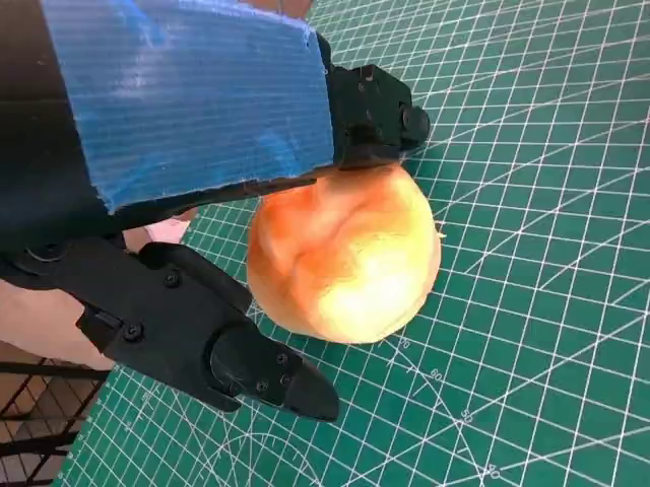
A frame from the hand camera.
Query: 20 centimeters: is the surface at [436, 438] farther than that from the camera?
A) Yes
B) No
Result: B) No
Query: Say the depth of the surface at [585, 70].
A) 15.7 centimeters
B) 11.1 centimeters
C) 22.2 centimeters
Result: A) 15.7 centimeters
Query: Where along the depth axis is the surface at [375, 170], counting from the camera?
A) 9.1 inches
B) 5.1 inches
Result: B) 5.1 inches
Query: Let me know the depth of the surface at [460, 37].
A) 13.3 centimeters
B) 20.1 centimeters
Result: B) 20.1 centimeters
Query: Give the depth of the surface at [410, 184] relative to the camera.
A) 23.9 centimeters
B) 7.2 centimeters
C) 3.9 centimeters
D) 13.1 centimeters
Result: D) 13.1 centimeters
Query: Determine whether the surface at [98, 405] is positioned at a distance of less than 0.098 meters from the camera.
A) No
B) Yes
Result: A) No
